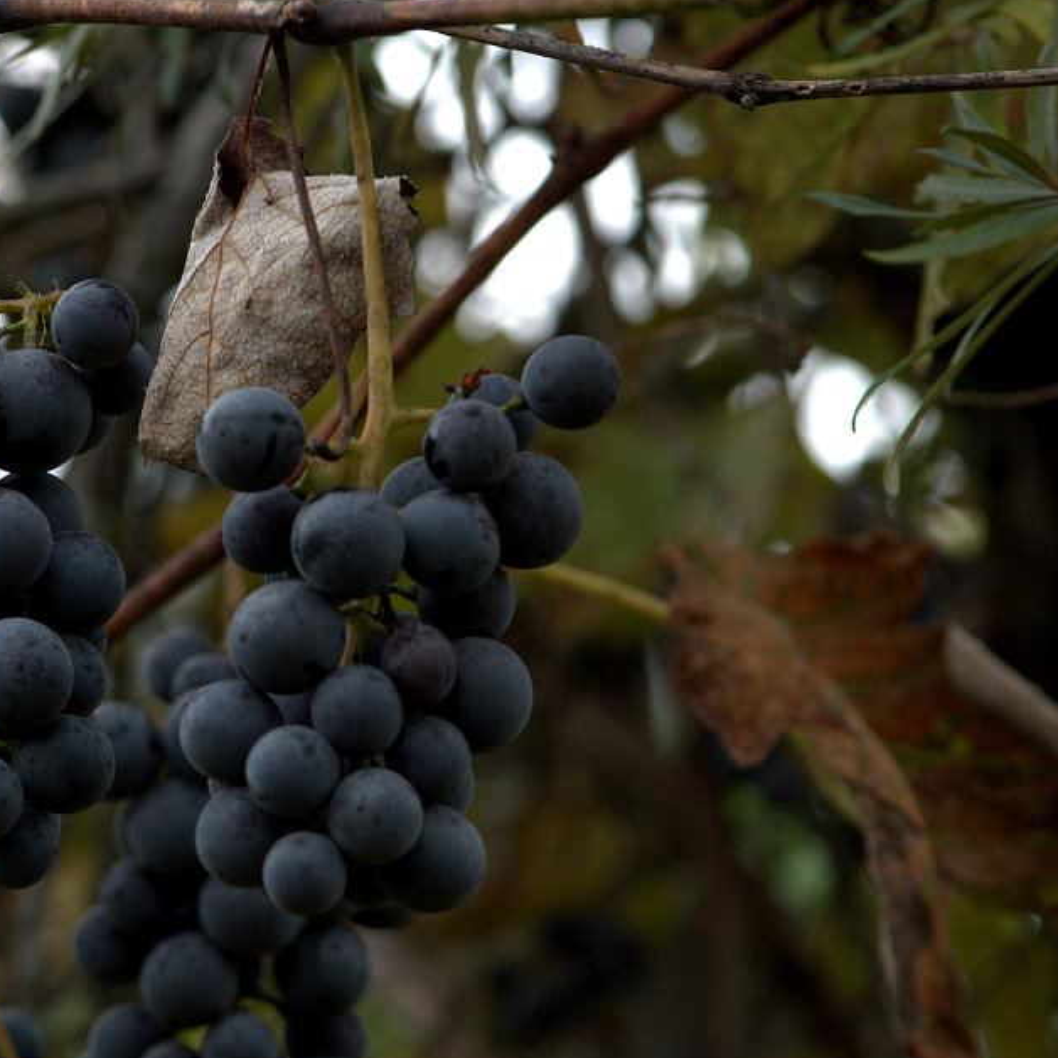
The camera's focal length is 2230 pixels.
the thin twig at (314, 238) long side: 4.8 centimetres.
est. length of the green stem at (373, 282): 5.1 centimetres.
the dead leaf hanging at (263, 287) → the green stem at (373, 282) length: 2.0 centimetres.
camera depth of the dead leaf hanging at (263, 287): 27.5 centimetres.
